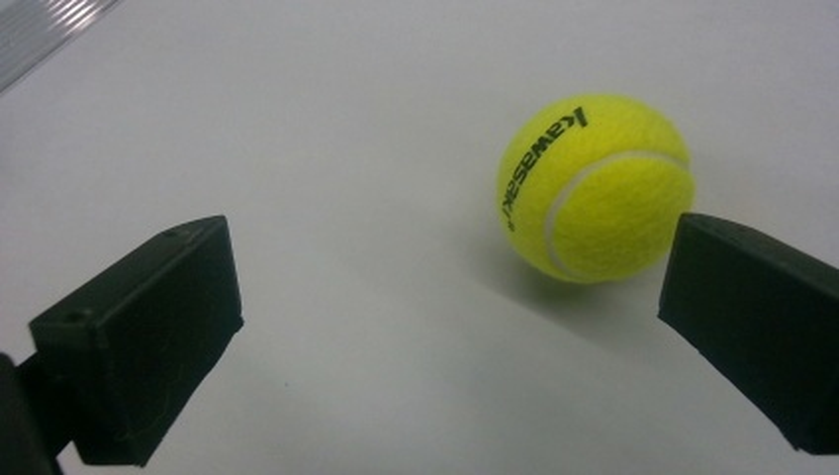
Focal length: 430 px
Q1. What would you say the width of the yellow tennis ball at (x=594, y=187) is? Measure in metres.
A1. approx. 0.060 m

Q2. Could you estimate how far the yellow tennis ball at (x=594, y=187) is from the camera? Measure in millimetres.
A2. approx. 125 mm

